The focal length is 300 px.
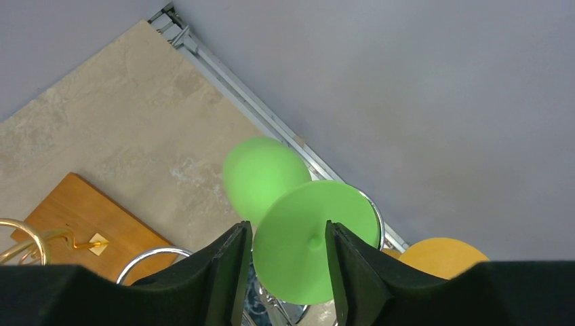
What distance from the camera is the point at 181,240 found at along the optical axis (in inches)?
18.74

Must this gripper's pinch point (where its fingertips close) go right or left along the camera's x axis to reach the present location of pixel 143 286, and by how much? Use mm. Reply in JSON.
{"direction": "left", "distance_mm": 33}

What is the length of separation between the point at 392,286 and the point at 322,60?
321 millimetres

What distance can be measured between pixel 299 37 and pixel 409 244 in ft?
1.37

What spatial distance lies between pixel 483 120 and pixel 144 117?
0.49 meters

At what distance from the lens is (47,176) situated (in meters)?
0.47

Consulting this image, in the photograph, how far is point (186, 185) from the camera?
49.4 centimetres

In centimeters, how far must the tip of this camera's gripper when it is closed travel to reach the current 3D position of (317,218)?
1.8

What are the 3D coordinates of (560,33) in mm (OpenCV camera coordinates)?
(150, -75, 163)

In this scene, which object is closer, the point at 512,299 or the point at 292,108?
the point at 512,299

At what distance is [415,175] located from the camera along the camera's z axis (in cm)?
38.0

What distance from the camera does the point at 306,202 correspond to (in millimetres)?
157

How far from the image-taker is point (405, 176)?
400 mm

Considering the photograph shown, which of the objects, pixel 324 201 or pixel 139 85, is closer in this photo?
pixel 324 201

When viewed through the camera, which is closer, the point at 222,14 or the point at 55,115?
the point at 222,14

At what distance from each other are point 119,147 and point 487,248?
0.57m

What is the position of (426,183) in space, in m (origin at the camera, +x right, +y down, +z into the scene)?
(0.170, 0.021, 0.372)

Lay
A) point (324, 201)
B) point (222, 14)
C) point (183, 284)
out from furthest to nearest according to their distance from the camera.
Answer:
point (222, 14) → point (324, 201) → point (183, 284)

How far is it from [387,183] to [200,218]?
30.6 centimetres

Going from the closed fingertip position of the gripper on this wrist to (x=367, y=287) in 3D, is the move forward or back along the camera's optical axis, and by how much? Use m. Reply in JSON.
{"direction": "back", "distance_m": 0.073}

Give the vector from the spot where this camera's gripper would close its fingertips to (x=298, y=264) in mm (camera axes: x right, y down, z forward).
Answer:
(5, 26, 8)

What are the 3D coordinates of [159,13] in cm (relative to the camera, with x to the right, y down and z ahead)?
(-25.5, -29.3, 55.8)

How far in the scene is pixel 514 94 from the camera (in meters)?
0.21

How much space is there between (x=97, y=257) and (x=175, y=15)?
0.46m

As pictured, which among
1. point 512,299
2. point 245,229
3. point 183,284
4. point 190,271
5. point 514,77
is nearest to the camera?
point 512,299

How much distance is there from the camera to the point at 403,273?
0.08 m

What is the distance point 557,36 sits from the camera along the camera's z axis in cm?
16.5
